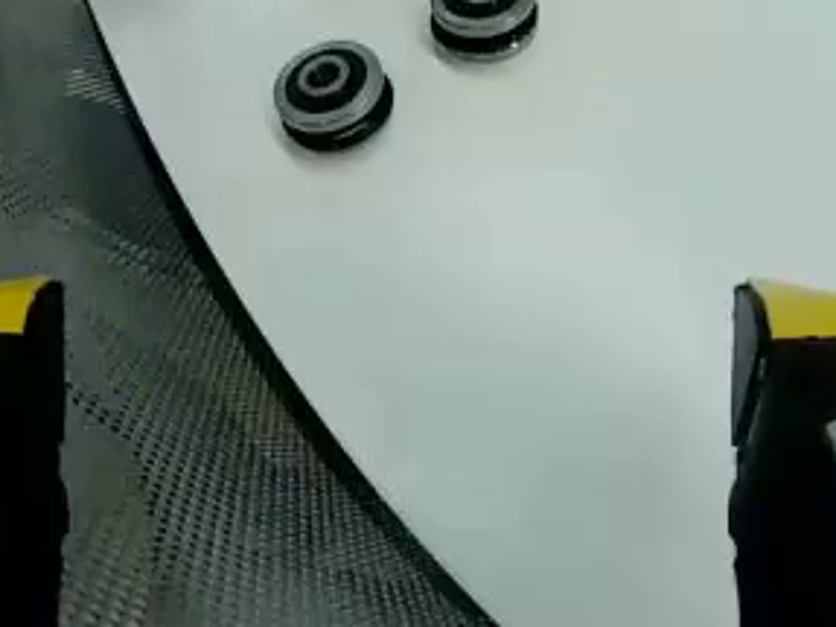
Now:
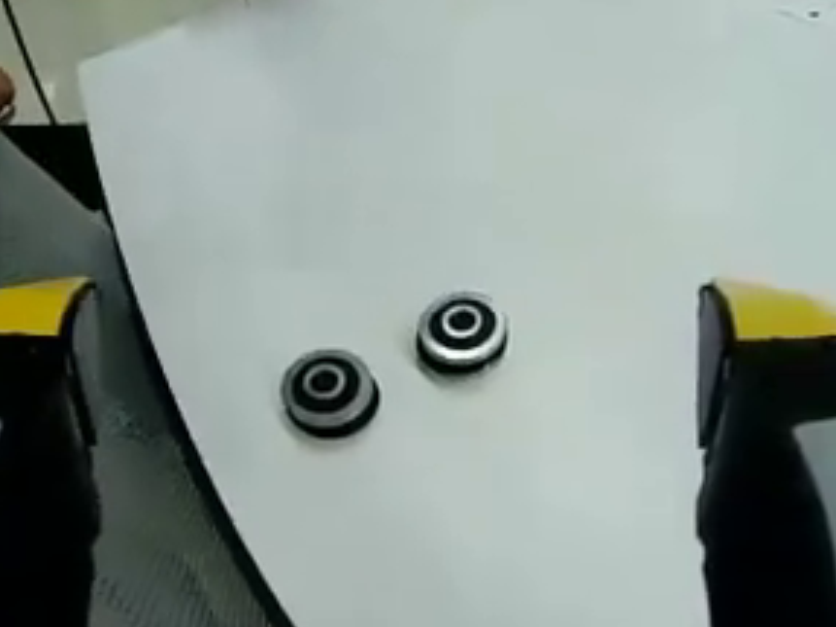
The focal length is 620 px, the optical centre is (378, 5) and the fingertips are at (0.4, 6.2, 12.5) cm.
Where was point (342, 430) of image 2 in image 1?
[348, 135]
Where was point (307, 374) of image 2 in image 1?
[303, 71]
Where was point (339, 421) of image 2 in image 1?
[343, 121]
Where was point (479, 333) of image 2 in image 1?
out of view
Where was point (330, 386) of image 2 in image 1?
[331, 80]
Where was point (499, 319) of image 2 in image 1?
out of view
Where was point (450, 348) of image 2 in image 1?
[469, 18]
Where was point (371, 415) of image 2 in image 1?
[381, 113]
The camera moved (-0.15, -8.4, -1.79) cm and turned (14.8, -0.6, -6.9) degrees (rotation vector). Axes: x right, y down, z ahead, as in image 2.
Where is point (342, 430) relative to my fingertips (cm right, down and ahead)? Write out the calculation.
Match in image 1: (348, 135)
Lens distortion: too large to triangulate
Depth: about 22.6 cm
Right of the camera: about -1.6 cm
Down from the camera: about 18.7 cm
From the fingertips = (right, down, depth) - fingertips = (-1.6, 18.7, 22.6) - (0.4, 6.2, 12.5) = (-2.0, 12.5, 10.1) cm
Between the fingers? no
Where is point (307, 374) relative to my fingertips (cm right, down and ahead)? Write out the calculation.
Match in image 1: (303, 71)
Lens distortion: too large to triangulate
Depth: about 24.5 cm
Right of the camera: about -3.3 cm
Down from the camera: about 16.8 cm
From the fingertips = (right, down, depth) - fingertips = (-3.3, 16.8, 24.5) - (0.4, 6.2, 12.5) = (-3.7, 10.6, 12.0) cm
Between the fingers? no
